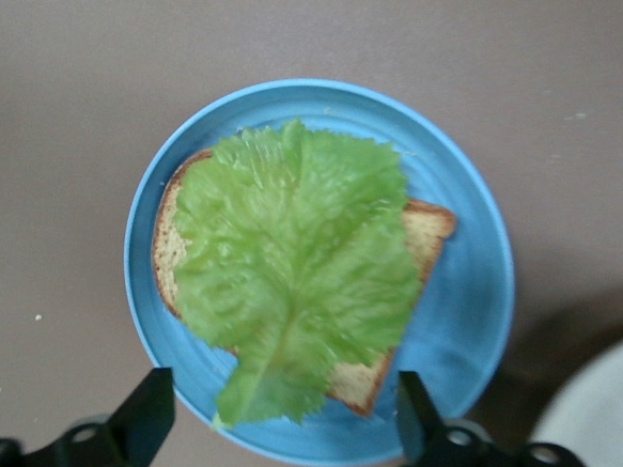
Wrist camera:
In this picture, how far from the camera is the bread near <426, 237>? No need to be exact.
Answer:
19 cm
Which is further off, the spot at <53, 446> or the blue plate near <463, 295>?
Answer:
the blue plate near <463, 295>
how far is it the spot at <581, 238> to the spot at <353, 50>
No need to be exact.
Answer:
14 cm
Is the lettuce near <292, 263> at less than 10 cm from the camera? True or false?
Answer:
false
